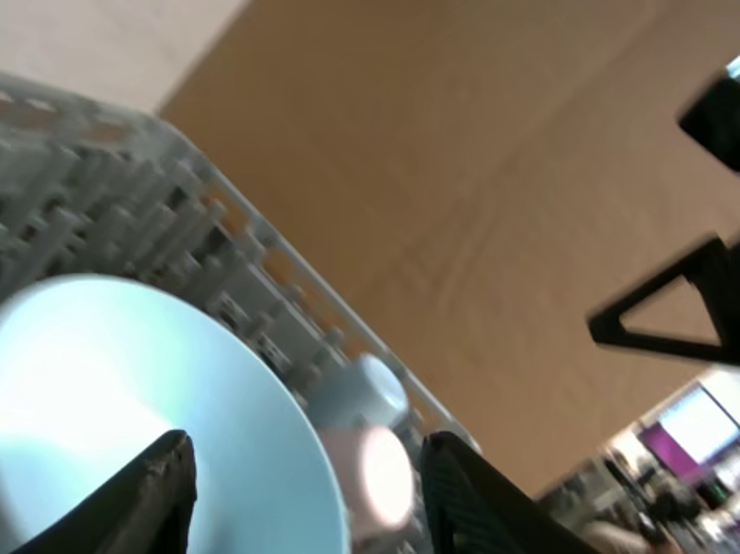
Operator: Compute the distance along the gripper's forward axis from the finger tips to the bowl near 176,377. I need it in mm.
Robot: 81 mm
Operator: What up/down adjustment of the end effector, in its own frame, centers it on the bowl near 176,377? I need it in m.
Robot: down: 0.043 m
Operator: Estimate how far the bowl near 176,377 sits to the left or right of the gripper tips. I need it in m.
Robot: left: 0.050 m
